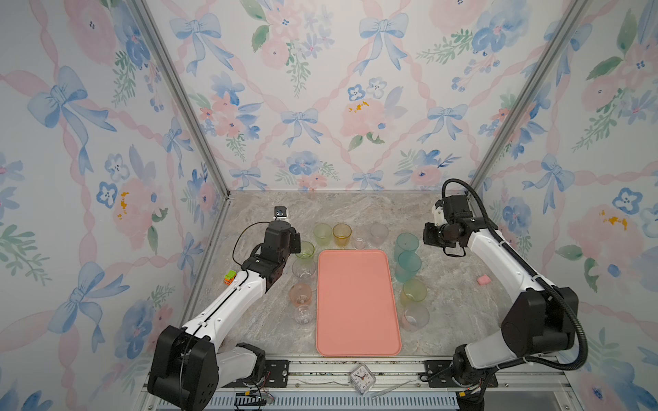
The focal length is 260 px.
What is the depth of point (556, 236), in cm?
79.1
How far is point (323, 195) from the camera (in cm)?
124.4
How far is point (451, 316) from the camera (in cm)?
87.2
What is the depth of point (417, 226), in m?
1.130
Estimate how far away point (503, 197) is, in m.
1.054
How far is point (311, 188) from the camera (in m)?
1.276
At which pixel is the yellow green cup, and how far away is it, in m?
(416, 291), 0.837 m
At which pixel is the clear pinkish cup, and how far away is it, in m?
(415, 316), 0.865 m
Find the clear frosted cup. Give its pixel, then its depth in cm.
(360, 239), 106.1 cm
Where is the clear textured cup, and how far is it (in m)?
(379, 232), 1.000 m
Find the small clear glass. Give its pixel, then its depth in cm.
(303, 315), 86.8 cm
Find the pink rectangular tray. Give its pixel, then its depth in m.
(357, 315), 0.856 m
